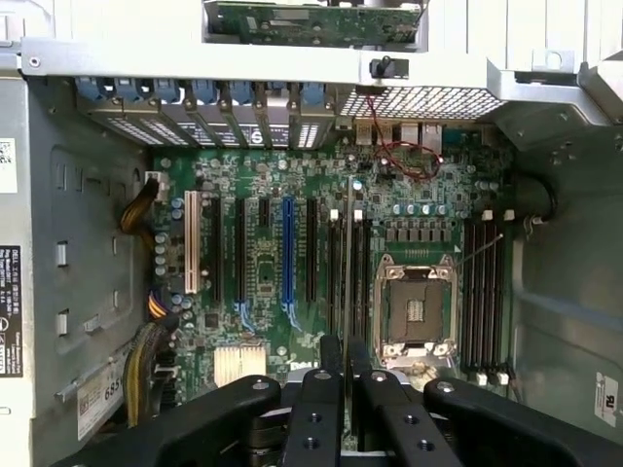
Input: How far is the spot at pixel (306, 18) from me, looking through this camera?
Output: Roughly 28.9 cm.
Input: how far away is the spot at pixel (575, 452) from the camera in this shot
Output: Roughly 7.4 cm.
Input: What is the Euclidean distance between the spot at pixel (171, 142) and the spot at pixel (575, 452)?
Output: Roughly 31.6 cm.
Input: What's the range from the camera to the spot at pixel (171, 142)?
Output: Roughly 31.4 cm.
Input: How far away from the viewer does the spot at pixel (157, 22) sit?
Output: Roughly 33.8 cm.
